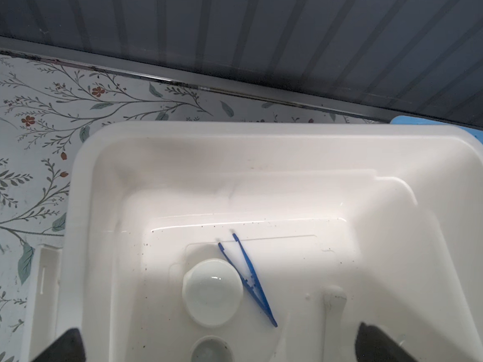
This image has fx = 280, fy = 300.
Question: If you read the photo like a line of English text, does the white pestle come after or before the middle?
[a] after
[b] before
Answer: a

Question: To close up the packing gap between the gripper and the white pestle, which direction should the white pestle be pushed, as seen from the camera, left or right?
[a] right
[b] left
Answer: b

